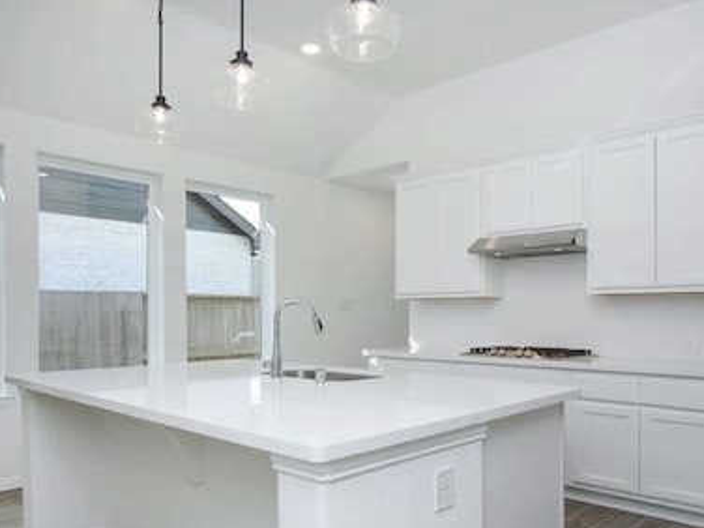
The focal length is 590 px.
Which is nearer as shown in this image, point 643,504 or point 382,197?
point 643,504

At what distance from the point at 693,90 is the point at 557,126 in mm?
839

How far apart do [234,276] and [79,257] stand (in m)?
1.18

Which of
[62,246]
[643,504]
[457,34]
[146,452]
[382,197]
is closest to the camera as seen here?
[457,34]

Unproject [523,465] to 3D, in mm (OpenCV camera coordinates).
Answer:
(549, 644, 1827)

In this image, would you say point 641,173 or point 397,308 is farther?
point 397,308

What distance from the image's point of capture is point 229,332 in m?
4.79

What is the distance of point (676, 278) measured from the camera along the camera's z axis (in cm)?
309

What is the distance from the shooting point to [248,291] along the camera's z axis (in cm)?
491

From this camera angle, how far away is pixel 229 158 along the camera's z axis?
473 centimetres

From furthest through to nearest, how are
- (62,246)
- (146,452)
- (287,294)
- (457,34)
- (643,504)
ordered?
(287,294) > (62,246) > (643,504) > (146,452) > (457,34)

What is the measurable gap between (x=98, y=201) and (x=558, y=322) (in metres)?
3.24

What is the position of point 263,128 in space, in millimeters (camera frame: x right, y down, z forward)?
(-643, -990, 4473)

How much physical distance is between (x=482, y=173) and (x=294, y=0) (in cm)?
316

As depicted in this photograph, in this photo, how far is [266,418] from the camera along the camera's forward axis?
57.1 inches

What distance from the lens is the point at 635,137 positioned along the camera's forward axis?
3.28m

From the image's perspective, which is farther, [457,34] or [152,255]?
[152,255]

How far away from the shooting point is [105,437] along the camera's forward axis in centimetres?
257

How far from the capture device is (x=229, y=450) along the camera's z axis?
1.95 metres

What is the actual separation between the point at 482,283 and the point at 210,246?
2118 mm

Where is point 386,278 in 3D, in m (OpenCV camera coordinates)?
(0.35, 0.14, 5.76)

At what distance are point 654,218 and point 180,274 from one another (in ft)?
10.4

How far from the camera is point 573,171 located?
11.8 ft
